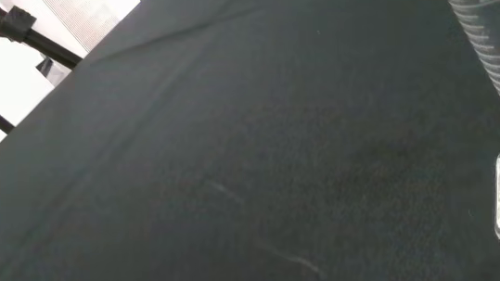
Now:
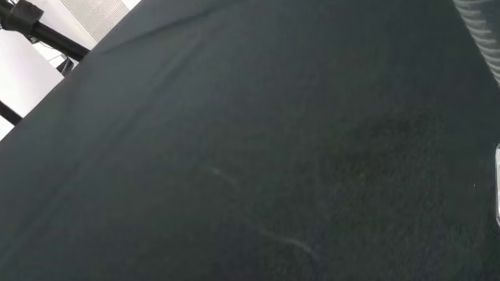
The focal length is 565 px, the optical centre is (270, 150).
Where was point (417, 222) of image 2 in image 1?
[418, 245]
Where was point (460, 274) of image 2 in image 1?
out of view
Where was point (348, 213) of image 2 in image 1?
[351, 234]
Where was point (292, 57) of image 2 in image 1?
[291, 78]
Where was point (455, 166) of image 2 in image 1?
[452, 192]
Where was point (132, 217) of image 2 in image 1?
[137, 231]
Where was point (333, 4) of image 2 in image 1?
[329, 25]
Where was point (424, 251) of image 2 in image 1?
[425, 273]
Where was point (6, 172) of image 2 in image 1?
[3, 181]
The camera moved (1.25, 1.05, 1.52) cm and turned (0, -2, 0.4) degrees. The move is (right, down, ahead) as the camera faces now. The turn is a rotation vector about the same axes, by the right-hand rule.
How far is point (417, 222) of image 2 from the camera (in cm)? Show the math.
Same point in image 1: (418, 245)
Lens distortion: small
With the camera's turn undone = (418, 245) rotated by (0, 2, -0.4) degrees = (440, 245)
Shift in x = 440 - 417 = 23 px
Pixels from centre = 440 - 270 = 170 px
Depth = (focal length · move right - pixels from centre · move ahead) / shift = (565 · 1.25 - 170 · 1.52) / 23 = (706.25 - 258.4) / 23 = 447.85 / 23 = 19.5 cm
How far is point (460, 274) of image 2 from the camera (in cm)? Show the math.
Same point in image 1: out of view, so can't triangulate
Estimated depth ≈ 17.4 cm
